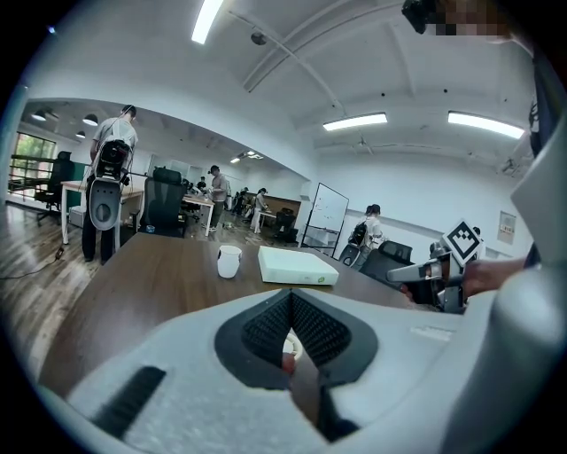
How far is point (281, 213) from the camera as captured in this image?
3308 mm

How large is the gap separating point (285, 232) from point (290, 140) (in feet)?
8.169

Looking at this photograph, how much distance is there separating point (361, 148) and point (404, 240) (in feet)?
7.858

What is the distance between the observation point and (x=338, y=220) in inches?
125.25

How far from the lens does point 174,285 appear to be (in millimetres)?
281

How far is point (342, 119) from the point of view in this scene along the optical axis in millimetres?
1928

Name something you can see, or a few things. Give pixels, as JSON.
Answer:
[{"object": "fan", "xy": [290, 350]}]

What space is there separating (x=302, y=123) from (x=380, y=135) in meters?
1.940

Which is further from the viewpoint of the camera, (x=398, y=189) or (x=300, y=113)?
(x=300, y=113)

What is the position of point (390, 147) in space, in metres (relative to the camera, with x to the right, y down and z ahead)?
(2.310, -1.723, 2.348)

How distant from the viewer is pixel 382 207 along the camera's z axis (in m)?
2.659

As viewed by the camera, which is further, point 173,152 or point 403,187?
point 173,152

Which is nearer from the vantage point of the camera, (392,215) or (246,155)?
(392,215)

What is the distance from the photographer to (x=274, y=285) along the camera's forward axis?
1.465ft

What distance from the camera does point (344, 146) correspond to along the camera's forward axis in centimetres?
307.7

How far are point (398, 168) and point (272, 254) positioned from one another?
3.441 meters

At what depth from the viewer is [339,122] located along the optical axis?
1996mm

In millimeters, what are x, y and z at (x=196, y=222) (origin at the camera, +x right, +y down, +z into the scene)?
(-2589, -41, 3332)
